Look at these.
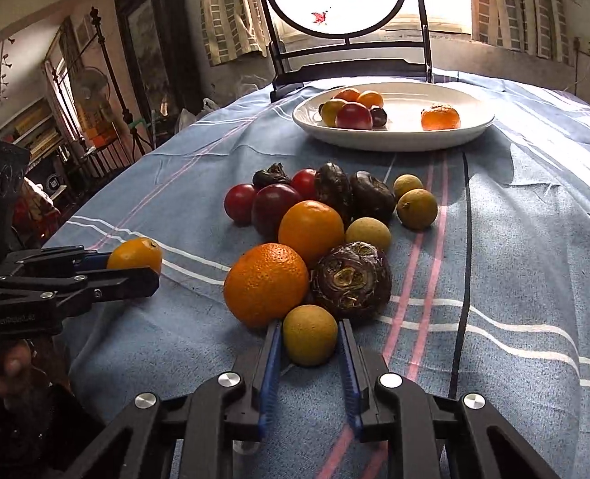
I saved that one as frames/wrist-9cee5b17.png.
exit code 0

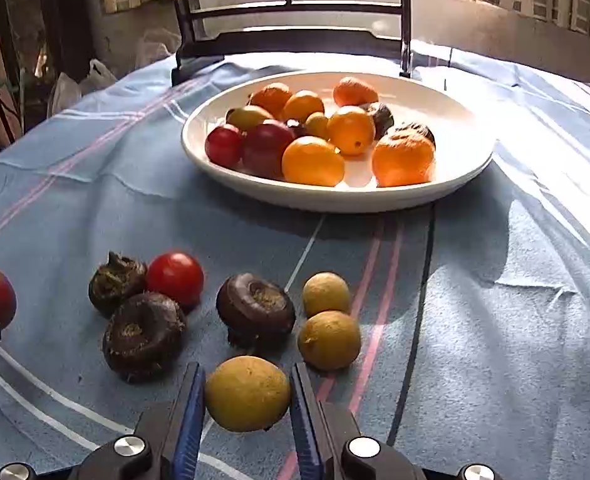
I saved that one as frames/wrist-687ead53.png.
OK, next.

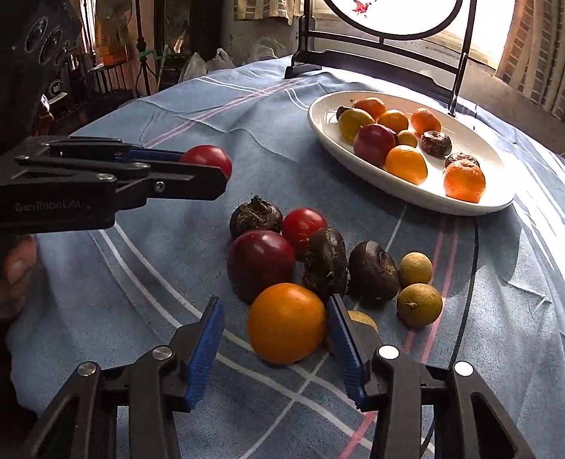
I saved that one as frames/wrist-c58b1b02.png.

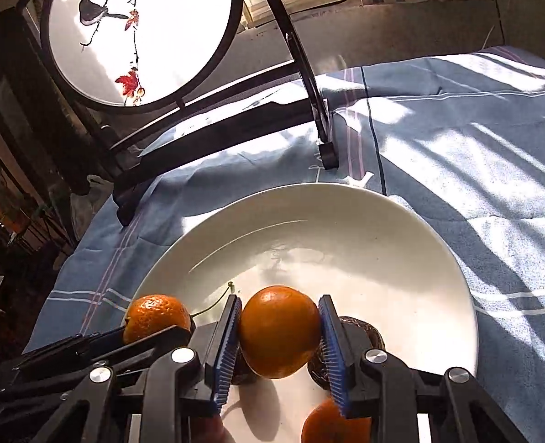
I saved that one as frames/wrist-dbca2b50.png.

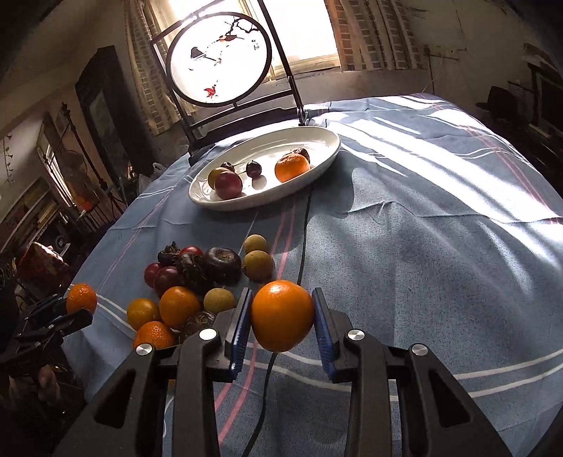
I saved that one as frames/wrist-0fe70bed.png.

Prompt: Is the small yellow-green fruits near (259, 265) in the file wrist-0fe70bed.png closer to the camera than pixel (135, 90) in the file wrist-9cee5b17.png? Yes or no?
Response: Yes

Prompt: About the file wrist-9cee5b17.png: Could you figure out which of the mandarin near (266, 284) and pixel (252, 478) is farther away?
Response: The mandarin near (266, 284)

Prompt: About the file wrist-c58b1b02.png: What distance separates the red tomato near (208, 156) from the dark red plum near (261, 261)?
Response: 6.5 cm

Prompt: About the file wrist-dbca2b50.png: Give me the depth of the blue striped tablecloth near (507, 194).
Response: 17.9 cm

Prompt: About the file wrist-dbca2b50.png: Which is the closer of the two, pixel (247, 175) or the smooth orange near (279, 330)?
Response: The smooth orange near (279, 330)

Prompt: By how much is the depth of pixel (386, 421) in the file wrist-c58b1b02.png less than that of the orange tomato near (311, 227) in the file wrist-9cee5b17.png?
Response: 10.1 cm

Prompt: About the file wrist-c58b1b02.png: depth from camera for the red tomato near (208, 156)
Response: 14.1 cm

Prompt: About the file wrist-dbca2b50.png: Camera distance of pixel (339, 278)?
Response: 19.2 cm

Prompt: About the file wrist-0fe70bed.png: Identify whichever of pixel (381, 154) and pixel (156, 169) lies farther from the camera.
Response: Pixel (156, 169)

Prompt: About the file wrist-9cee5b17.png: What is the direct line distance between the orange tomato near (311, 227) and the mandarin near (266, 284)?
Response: 4.4 cm

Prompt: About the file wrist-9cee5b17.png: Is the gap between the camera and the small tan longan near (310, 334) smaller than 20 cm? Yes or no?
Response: Yes

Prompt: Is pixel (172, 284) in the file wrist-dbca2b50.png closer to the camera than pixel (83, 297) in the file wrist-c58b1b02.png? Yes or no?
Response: No

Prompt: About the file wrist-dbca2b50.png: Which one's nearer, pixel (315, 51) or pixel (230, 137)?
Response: Pixel (230, 137)

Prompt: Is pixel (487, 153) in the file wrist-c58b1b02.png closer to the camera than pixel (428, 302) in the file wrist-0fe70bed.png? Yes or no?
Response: No

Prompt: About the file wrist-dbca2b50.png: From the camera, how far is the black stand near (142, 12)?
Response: 25.5 cm

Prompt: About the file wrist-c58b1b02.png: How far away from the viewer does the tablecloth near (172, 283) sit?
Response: 15.6 cm

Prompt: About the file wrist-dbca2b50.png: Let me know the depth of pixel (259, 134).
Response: 36.9 cm

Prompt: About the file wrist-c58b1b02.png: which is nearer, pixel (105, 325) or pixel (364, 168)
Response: Pixel (105, 325)

